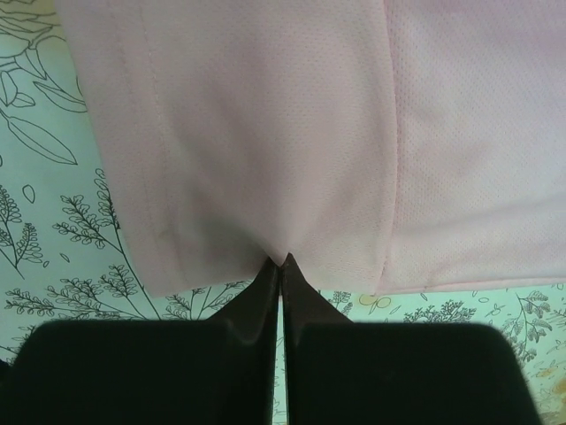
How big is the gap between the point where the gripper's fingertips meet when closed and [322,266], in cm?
1.9

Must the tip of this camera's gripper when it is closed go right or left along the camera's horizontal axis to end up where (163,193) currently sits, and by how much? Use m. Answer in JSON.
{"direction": "left", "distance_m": 0.041}

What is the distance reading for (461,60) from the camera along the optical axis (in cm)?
11.1

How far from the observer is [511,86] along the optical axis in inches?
4.68

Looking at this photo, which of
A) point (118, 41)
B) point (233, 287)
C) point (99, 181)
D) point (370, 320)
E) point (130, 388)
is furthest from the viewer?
point (370, 320)

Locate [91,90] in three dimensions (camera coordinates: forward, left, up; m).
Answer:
(0.097, 0.054, 0.036)

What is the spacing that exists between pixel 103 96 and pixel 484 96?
0.123 metres

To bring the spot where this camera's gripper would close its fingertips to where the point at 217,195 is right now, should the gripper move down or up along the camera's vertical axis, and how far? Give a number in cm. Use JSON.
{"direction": "up", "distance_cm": 2.7}

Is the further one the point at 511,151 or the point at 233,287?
the point at 233,287

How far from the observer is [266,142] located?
11.6cm

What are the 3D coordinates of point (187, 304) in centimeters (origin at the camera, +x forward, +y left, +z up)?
(15.8, 4.4, -4.0)

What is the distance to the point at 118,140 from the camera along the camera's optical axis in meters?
0.107

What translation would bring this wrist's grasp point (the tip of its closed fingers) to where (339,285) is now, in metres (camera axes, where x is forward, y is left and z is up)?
(0.013, -0.027, -0.013)

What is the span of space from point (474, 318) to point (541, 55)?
153mm

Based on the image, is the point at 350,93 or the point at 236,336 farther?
the point at 350,93

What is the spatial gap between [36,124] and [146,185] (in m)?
0.035

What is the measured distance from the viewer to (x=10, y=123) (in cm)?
10.0

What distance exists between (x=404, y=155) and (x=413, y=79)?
2.7 centimetres

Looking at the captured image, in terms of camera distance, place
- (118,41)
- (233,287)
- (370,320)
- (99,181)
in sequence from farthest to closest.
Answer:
1. (370,320)
2. (233,287)
3. (99,181)
4. (118,41)

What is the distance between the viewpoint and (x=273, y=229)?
5.39 inches

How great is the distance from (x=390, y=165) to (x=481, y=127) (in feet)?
0.116

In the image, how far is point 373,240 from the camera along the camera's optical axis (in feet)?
0.486

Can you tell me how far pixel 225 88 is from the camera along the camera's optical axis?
105 millimetres

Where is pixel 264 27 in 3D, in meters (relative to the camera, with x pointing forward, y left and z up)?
(0.097, 0.005, 0.053)

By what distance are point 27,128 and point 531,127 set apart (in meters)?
0.172

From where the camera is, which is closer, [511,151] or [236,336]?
[236,336]

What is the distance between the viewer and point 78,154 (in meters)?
0.109
